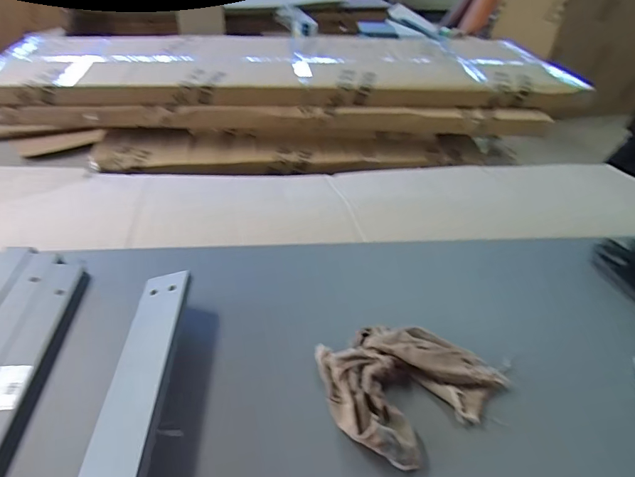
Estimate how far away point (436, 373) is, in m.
0.508
